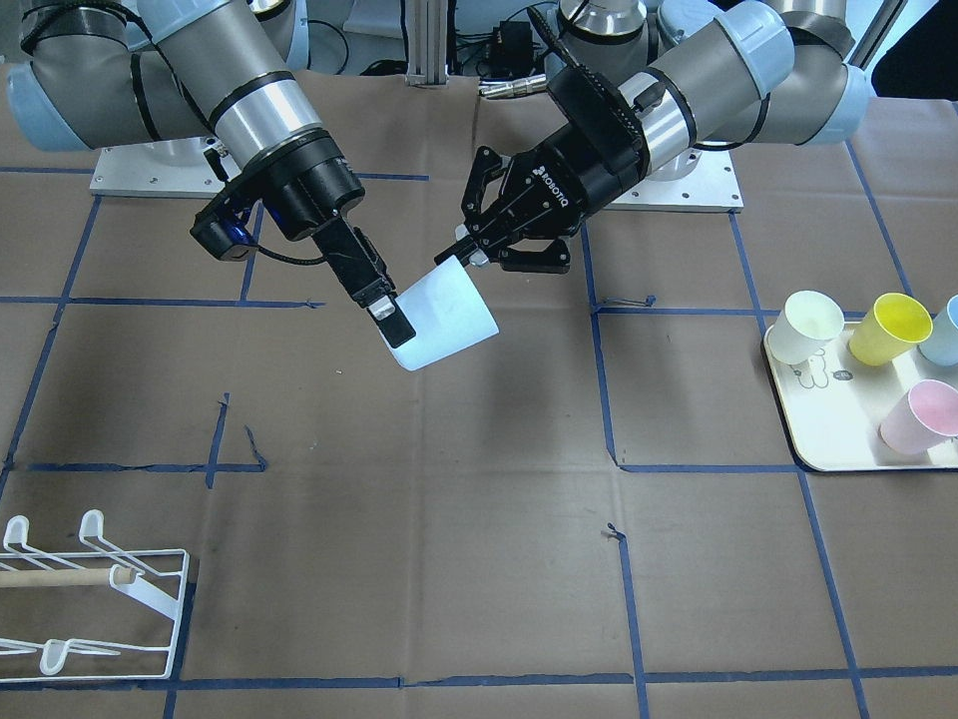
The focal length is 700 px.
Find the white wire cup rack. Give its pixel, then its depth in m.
(101, 611), 0.752 m
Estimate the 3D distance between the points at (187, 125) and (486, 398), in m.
0.470
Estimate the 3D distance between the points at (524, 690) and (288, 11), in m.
0.886
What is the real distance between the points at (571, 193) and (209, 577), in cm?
57.0
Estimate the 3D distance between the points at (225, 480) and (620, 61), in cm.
74.4
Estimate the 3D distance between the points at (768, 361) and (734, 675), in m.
0.409
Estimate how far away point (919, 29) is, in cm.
221.1
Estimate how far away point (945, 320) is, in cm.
92.5
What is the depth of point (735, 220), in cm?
108.4
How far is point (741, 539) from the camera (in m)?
0.830
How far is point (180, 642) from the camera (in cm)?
74.1
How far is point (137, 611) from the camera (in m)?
0.752
